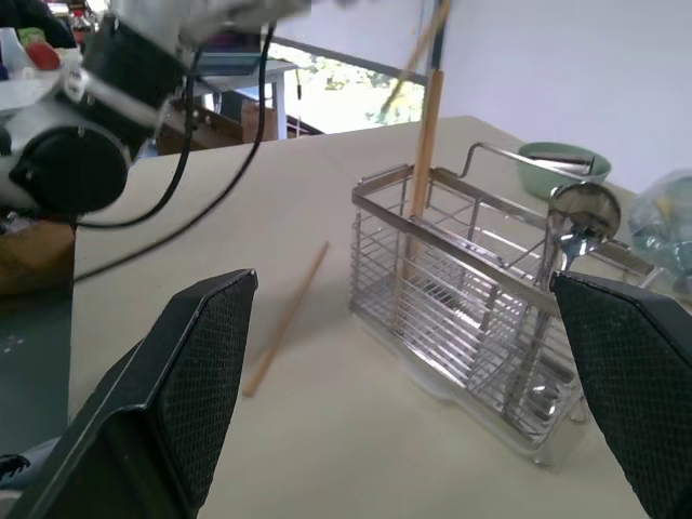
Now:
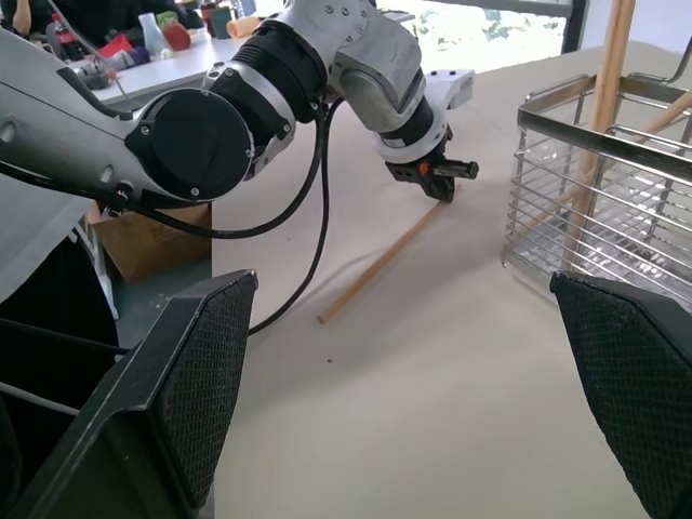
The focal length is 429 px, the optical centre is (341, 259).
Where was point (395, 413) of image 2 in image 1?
[244, 459]
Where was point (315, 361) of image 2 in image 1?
hidden
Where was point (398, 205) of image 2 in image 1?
[263, 257]
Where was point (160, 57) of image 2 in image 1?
[21, 76]
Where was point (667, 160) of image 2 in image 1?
[451, 247]
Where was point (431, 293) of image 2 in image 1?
[287, 342]
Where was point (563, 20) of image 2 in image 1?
[422, 88]
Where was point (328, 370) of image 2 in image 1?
hidden
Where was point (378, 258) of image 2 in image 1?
hidden
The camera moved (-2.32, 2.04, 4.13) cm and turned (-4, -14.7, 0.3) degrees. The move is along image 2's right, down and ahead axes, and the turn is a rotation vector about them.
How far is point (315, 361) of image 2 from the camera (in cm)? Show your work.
Same point in image 1: hidden, so can't triangulate
Depth: about 31.9 cm
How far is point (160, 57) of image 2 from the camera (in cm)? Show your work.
Same point in image 1: (21, 76)
Lens distortion: small
With the camera's turn undone = (21, 76) rotated by (4, 14.7, -0.3) degrees = (160, 69)
Parallax in y = 69 - 57 = 12 px
Pixels from centre = 69 - 259 = -190 px
Depth = (focal length * move down - pixels from centre * move ahead) / parallax = (429 * 2.04 - (-190) * 4.13) / 12 = (875.16 - (-784.7)) / 12 = 1659.86 / 12 = 138.3 cm
